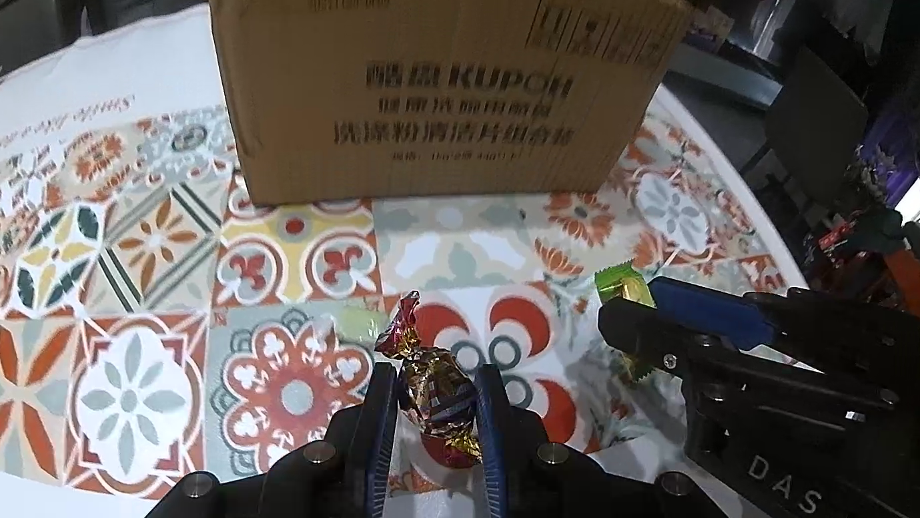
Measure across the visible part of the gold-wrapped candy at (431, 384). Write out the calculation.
True size ≈ 1.8 cm
Edges: (409, 398), (460, 367)
Apparent size = √((460 - 409)² + (398 - 367)²) = 60 px
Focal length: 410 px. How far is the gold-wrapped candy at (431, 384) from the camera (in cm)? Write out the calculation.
Distance = focal length × true size / apparent size = 410 × 1.8 / 60 = 12.3 cm
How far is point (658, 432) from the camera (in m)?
0.182
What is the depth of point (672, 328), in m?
0.115
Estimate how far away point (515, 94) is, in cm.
18.8
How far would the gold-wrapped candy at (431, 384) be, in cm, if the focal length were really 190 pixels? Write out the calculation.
Distance = focal length × true size / apparent size = 190 × 1.8 / 60 = 5.7 cm
